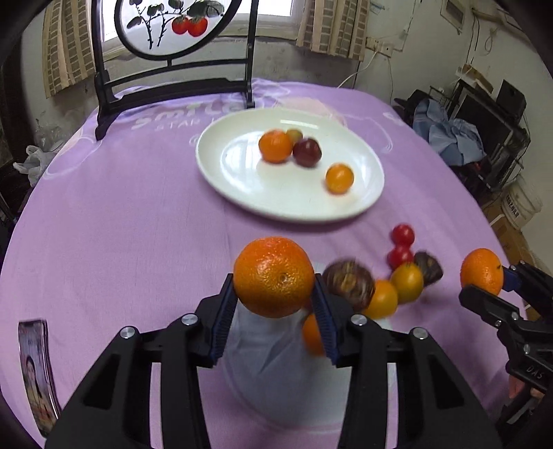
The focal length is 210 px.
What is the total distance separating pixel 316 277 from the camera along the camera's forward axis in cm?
11.6

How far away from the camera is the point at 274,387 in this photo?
13.3cm

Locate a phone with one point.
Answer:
[36,372]

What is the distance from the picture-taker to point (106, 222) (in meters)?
0.200

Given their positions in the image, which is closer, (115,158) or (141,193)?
(141,193)

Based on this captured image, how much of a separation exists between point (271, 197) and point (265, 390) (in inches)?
7.75

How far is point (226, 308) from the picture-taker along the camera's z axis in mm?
91

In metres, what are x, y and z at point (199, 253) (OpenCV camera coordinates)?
(-0.071, 0.025, 0.196)

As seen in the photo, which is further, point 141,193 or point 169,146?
point 169,146

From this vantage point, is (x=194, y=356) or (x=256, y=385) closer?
(x=194, y=356)

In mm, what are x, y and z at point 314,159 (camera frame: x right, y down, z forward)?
(53, -89, 265)

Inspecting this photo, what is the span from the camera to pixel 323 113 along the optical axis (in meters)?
0.395

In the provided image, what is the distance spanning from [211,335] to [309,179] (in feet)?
0.768

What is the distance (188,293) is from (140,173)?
0.195 meters

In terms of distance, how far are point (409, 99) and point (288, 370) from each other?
1.367 metres

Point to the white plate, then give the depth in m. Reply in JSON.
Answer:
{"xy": [242, 180], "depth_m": 0.253}

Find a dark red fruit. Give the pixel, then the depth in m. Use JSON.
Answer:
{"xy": [307, 153], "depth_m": 0.261}

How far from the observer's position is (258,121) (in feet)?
1.067

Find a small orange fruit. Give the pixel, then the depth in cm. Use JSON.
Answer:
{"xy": [339, 178], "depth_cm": 23.8}

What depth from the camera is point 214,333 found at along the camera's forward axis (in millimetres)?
73

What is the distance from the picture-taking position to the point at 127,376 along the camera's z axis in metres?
0.042
